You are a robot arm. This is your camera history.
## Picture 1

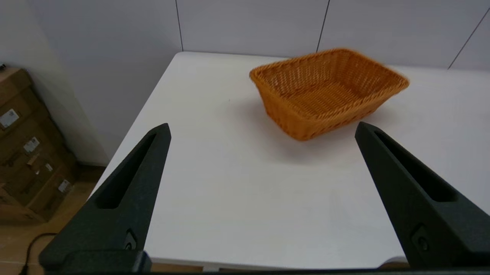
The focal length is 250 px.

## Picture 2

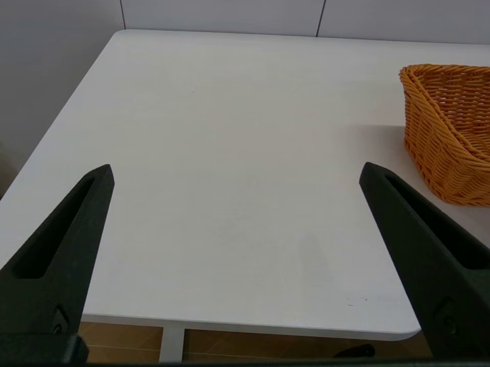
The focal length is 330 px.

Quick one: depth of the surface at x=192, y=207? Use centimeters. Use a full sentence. The surface at x=192, y=207 appears at a camera distance of 35.0 cm.
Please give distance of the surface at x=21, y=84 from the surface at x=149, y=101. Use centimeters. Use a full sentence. From the surface at x=21, y=84 to the surface at x=149, y=101 it is 53.4 cm.
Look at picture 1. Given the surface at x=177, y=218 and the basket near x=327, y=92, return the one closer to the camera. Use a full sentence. Comparing the surface at x=177, y=218 and the basket near x=327, y=92, the smaller distance from the camera belongs to the surface at x=177, y=218.
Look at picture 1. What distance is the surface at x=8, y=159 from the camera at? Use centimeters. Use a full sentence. The surface at x=8, y=159 sits 90.7 cm from the camera.
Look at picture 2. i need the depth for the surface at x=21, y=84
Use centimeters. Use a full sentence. The photo places the surface at x=21, y=84 at a depth of 78.7 cm.
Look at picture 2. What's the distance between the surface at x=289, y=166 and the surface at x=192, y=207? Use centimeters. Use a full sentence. The direct distance between the surface at x=289, y=166 and the surface at x=192, y=207 works out to 13.6 cm.
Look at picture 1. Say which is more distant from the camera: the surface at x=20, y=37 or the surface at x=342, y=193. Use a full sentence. Depth comparison of the surface at x=20, y=37 and the surface at x=342, y=193: the farther is the surface at x=20, y=37.
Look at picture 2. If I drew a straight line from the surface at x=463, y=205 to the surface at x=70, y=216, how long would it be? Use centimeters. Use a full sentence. The 3D distance between the surface at x=463, y=205 and the surface at x=70, y=216 comes to 42.3 cm.
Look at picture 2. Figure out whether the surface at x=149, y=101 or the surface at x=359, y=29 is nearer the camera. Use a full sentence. Looking at the surface at x=359, y=29 and the surface at x=149, y=101, the camera sits closer to the surface at x=149, y=101.
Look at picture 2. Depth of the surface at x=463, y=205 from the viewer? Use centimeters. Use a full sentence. From the lens, the surface at x=463, y=205 is about 39.1 cm away.
